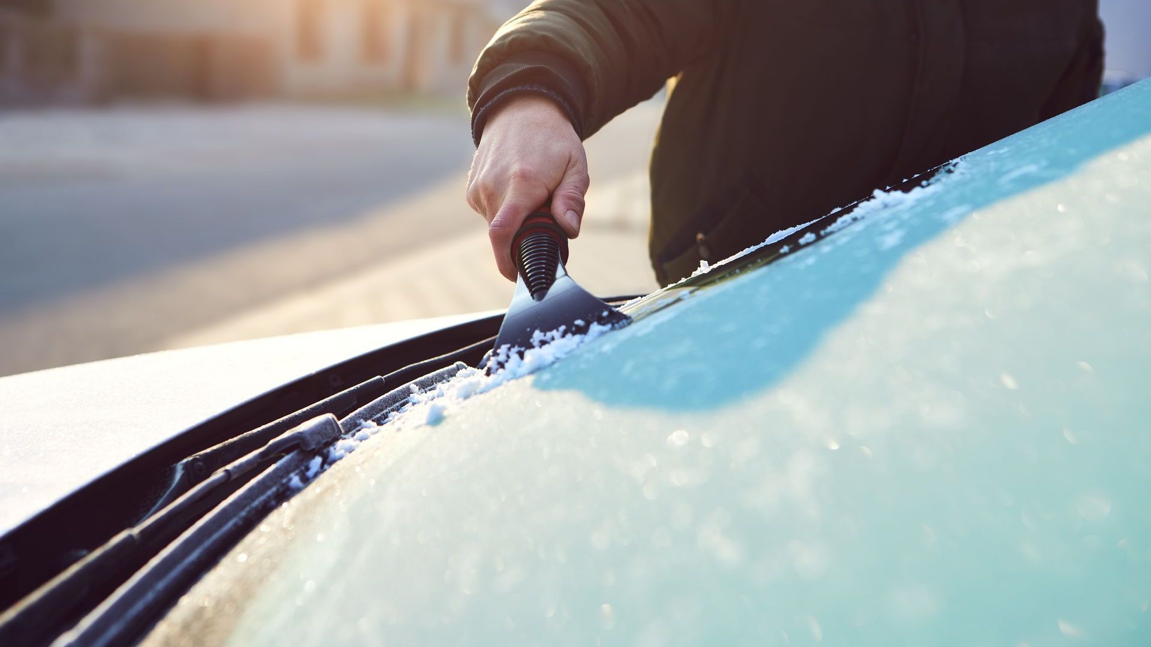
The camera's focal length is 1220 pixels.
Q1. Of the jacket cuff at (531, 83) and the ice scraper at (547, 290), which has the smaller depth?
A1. The ice scraper is closer to the camera.

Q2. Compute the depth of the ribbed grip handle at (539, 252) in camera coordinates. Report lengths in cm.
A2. The depth is 91.5 cm.

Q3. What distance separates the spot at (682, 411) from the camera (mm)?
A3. Close to 717 mm.

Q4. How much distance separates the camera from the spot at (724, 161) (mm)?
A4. The depth is 1329 mm.

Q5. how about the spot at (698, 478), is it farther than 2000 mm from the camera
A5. no

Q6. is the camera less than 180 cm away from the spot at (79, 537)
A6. yes

